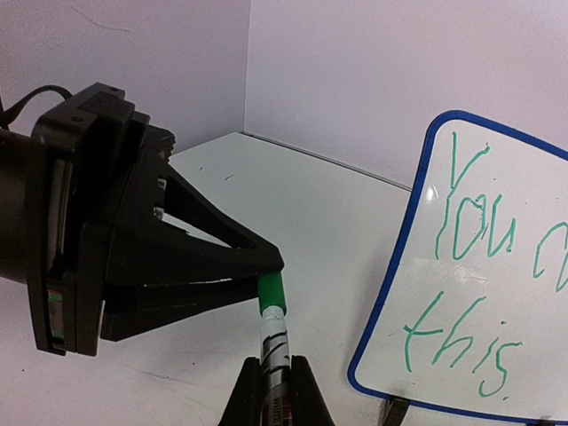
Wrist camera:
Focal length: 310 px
Prompt: i need the depth for the surface at [57, 369]
Report lengths in cm. Just the number.
Response: 20.1

Prompt: Distance of the marker near [277, 348] from the lens, in cm? Just the number.
Response: 9.2

Prompt: How distant is the surface at [456, 294] from the marker near [277, 348], in cm? Just the number.
Response: 14.2

Prompt: Does the surface at [524, 175] appear closer to the camera than the surface at [305, 350] in this picture?
Response: yep

Prompt: Kindly provide the distance between the surface at [417, 84] and the surface at [524, 175]. Report lengths in cm. Just the number.
Response: 42.6

